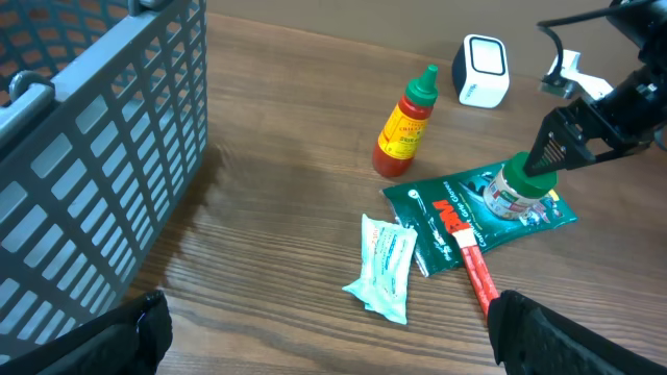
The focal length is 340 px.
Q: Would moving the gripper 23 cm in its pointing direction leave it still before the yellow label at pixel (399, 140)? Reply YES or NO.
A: YES
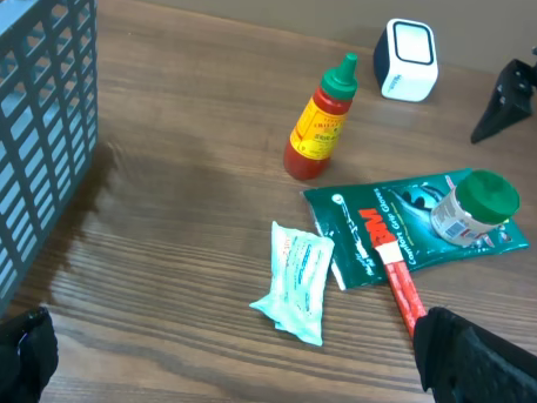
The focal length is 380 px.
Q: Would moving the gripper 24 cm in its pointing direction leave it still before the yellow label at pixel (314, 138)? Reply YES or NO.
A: YES
